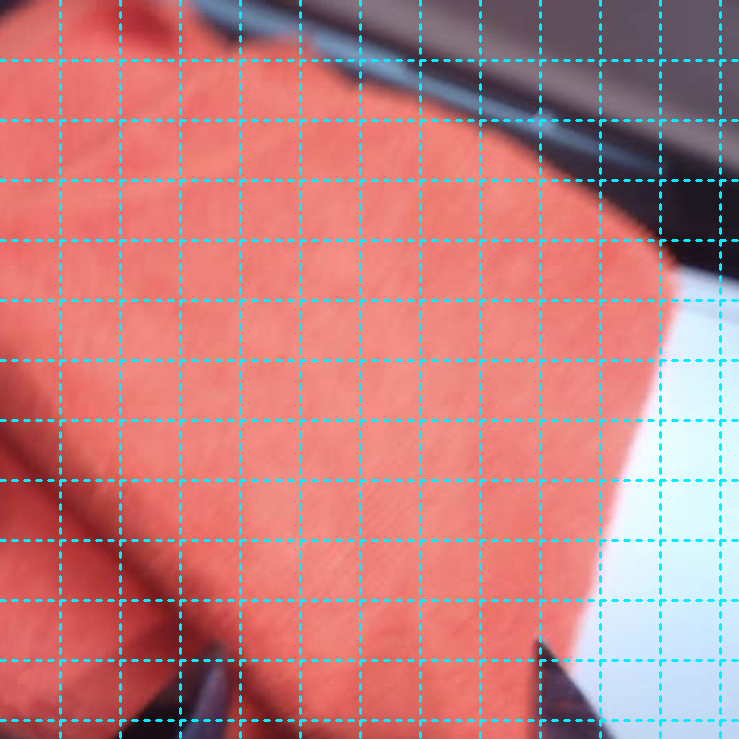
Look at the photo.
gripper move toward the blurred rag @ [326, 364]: 18 millimetres left, then 8 millimetres up, then 71 millimetres forward
